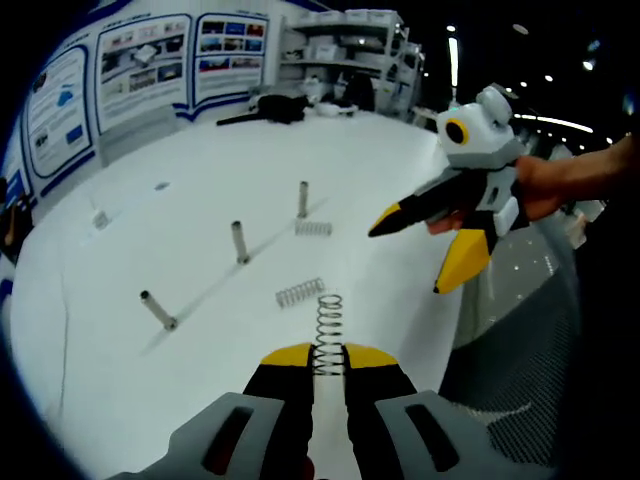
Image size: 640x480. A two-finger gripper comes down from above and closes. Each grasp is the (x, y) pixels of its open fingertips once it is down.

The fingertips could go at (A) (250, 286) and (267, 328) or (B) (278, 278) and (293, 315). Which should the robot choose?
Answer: B

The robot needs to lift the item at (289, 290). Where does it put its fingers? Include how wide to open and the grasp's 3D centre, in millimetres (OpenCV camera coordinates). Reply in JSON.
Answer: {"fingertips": [[295, 279], [305, 298]], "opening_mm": 27, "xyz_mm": [-26, 49, 229]}

